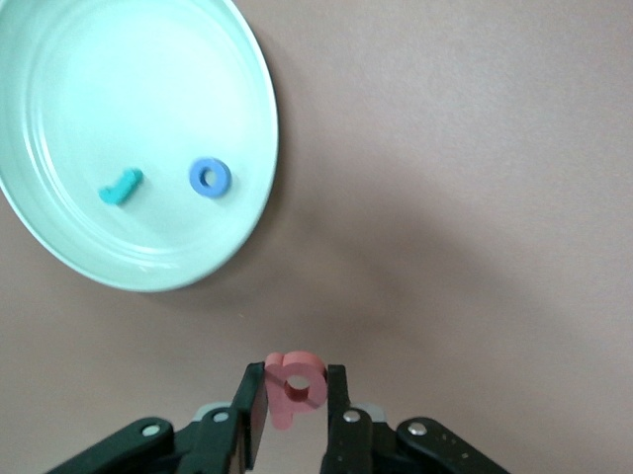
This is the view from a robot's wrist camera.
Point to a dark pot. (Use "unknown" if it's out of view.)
unknown

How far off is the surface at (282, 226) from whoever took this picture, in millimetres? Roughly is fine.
241 mm

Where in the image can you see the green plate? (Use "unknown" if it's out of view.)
(119, 90)

